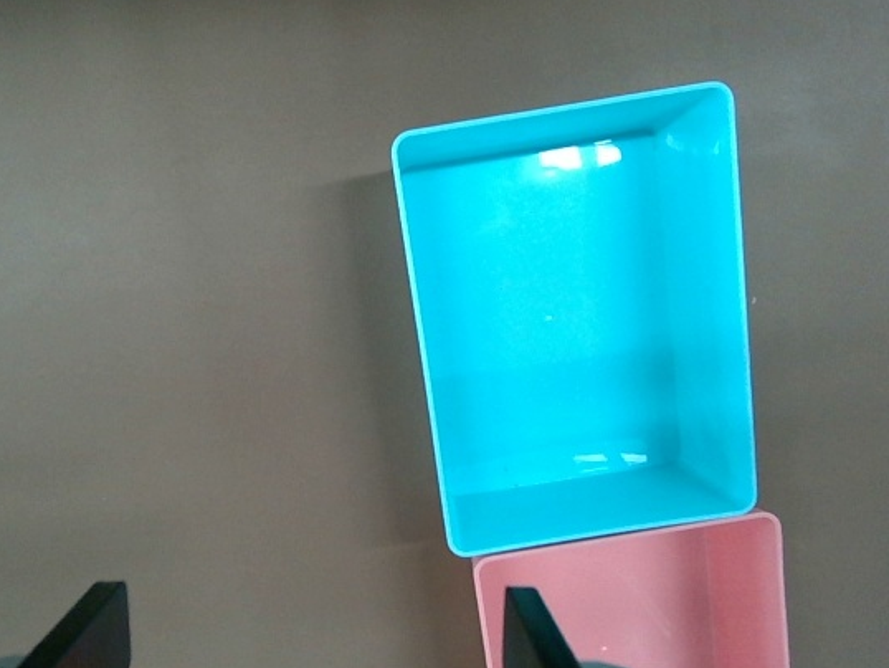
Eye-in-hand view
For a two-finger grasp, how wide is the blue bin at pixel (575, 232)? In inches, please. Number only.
10.0
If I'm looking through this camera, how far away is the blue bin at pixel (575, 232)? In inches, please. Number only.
21.9
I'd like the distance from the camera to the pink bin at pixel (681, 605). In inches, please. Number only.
23.7
